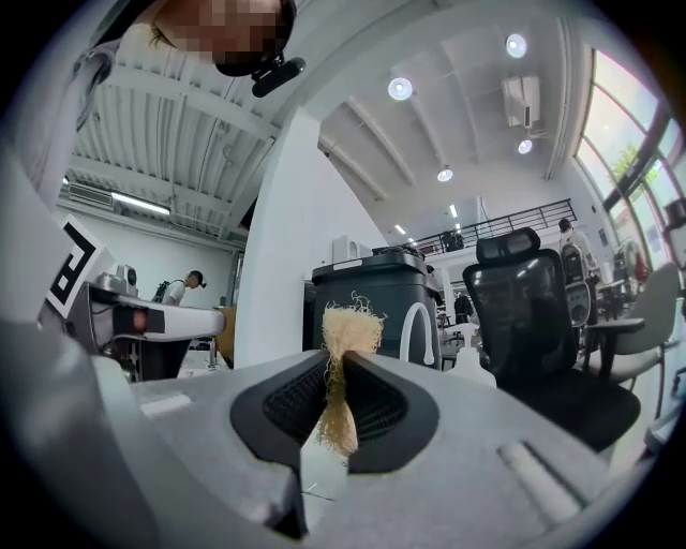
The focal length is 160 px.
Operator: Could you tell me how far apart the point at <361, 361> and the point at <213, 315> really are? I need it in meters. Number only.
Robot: 0.142
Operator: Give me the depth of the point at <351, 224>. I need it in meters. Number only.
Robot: 2.676
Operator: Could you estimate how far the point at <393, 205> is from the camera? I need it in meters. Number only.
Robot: 5.892
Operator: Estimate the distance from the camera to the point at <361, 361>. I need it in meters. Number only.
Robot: 0.090
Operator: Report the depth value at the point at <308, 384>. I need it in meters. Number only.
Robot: 0.077
